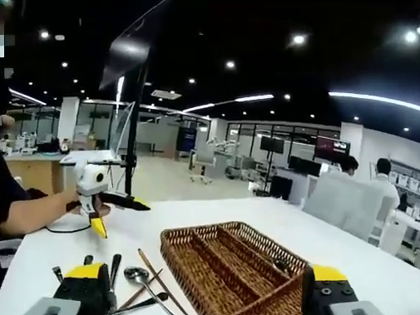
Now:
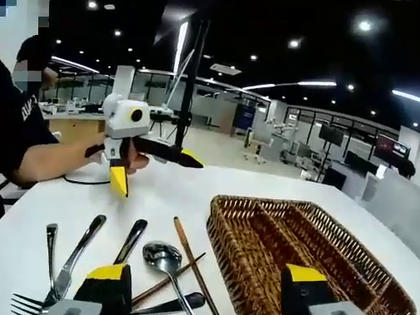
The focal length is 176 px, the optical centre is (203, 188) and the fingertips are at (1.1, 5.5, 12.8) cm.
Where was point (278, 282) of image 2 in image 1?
[213, 279]
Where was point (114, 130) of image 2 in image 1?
[86, 190]
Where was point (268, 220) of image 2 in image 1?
[200, 241]
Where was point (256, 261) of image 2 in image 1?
[197, 268]
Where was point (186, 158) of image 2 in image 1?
[137, 204]
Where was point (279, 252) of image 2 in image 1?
[211, 261]
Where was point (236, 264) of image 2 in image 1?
[181, 272]
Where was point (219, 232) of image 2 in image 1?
[168, 254]
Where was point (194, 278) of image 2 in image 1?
[158, 284]
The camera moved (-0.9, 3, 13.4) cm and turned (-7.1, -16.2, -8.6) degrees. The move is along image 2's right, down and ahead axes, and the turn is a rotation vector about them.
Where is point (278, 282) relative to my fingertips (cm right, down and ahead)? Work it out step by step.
Same point in image 1: (213, 279)
Lens distortion: too large to triangulate
Depth ≈ 18.7 cm
Right of the camera ≈ 9.5 cm
Down from the camera ≈ 12.0 cm
Offset = (right, down, depth) - fingertips = (9.5, 12.0, 18.7) - (1.1, 5.5, 12.8) = (8.4, 6.5, 5.9) cm
Between the fingers? no
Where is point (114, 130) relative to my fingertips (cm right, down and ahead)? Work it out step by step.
Same point in image 1: (86, 190)
Lens distortion: too large to triangulate
Depth ≈ 25.3 cm
Right of the camera ≈ -14.7 cm
Down from the camera ≈ -9.7 cm
Offset = (right, down, depth) - fingertips = (-14.7, -9.7, 25.3) - (1.1, 5.5, 12.8) = (-15.8, -15.2, 12.5) cm
Between the fingers? no
